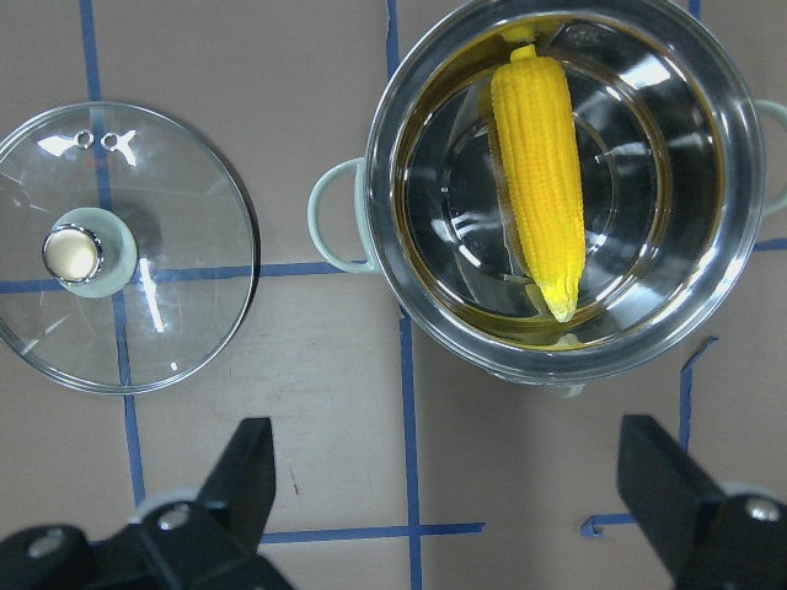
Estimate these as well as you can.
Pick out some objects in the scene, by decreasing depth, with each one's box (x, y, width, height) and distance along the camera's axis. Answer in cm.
- glass pot lid: [0, 102, 258, 293], 43.7 cm
- stainless steel pot: [309, 0, 456, 385], 39.0 cm
- yellow corn cob: [491, 45, 94, 277], 37.0 cm

